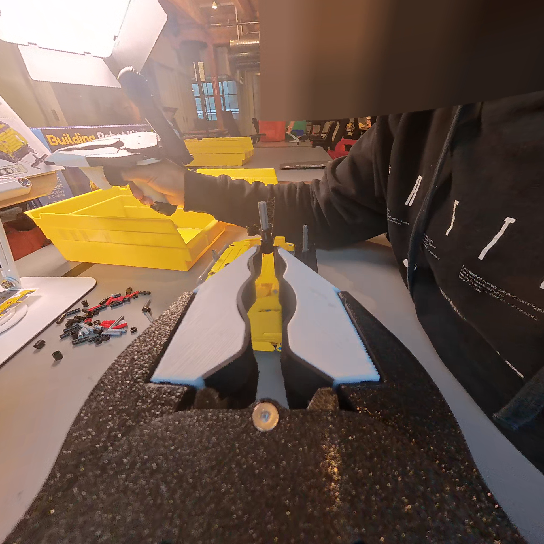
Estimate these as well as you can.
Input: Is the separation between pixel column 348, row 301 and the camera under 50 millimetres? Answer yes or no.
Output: no
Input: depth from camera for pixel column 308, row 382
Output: about 70 millimetres
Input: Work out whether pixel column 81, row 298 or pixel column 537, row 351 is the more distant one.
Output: pixel column 81, row 298
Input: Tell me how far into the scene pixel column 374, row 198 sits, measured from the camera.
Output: about 378 millimetres
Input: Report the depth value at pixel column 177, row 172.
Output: about 366 millimetres
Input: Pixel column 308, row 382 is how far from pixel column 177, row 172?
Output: about 390 millimetres
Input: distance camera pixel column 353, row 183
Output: about 374 millimetres
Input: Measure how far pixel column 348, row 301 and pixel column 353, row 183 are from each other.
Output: about 339 millimetres
